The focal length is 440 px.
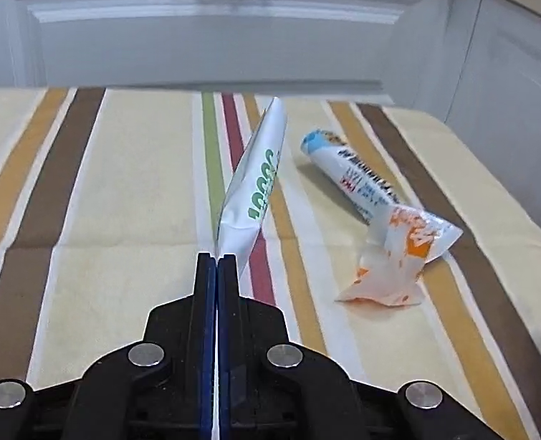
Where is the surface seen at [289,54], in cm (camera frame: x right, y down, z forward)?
(3.4, -26.0, 66.4)

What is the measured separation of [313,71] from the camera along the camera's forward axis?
2.303ft

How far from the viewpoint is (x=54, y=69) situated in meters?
0.560

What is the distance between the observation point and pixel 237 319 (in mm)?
100

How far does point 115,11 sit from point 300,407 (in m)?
0.603

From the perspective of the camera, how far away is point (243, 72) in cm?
65.9

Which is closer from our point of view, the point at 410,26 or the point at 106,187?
the point at 106,187

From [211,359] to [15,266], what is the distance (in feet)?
0.627

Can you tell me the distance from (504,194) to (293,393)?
34.5cm

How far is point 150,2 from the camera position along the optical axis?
21.43 inches

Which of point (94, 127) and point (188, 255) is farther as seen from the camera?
point (94, 127)

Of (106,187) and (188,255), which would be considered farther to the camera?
(106,187)

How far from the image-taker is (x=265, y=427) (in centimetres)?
7.3

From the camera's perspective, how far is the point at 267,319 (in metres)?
0.103

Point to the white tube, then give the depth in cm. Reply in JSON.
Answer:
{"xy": [254, 185], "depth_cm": 15.0}

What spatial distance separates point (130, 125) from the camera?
0.354 meters

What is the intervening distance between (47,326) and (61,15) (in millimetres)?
491

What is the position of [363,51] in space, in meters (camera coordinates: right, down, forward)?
(0.165, -0.282, 0.707)
